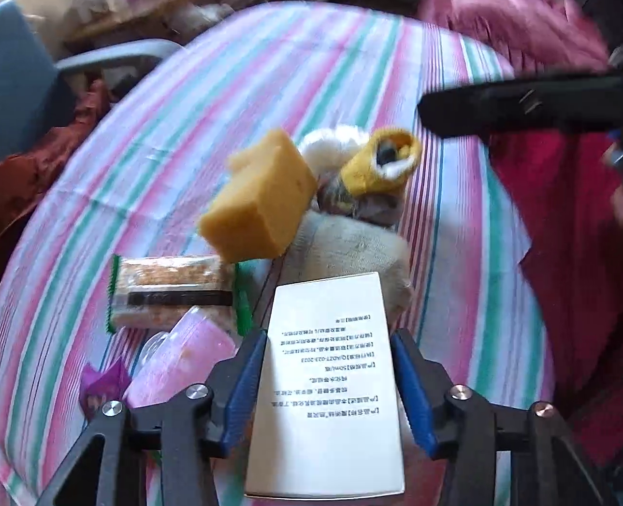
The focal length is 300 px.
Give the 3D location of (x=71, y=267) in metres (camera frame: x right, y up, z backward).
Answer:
(-0.227, -0.013, -0.214)

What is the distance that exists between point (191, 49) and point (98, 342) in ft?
1.485

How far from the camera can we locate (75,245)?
0.733ft

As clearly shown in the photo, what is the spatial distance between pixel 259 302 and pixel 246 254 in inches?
1.70

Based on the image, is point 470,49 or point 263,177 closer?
point 263,177

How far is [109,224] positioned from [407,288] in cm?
25.9

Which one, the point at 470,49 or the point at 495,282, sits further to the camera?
the point at 470,49

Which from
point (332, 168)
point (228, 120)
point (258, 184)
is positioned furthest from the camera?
point (228, 120)

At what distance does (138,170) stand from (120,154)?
0.049m

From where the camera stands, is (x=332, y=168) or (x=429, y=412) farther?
(x=332, y=168)

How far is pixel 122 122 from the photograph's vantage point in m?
0.299

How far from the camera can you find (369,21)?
0.421 meters

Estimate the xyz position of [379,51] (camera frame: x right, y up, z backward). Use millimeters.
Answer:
(95, 297, -357)

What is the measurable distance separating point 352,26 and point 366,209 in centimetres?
43.4

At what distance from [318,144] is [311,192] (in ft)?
0.135

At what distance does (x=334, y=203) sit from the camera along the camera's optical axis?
0.185m

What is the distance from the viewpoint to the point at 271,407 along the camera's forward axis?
0.305 ft

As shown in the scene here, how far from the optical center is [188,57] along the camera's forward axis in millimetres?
366

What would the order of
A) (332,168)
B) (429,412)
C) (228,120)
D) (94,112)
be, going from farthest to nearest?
(94,112) > (228,120) > (332,168) > (429,412)

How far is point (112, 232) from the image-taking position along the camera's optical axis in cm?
22.9

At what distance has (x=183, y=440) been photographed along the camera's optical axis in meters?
0.057

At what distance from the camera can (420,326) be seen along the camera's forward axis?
18.7cm

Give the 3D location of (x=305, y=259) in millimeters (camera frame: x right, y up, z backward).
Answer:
(-4, -4, -172)
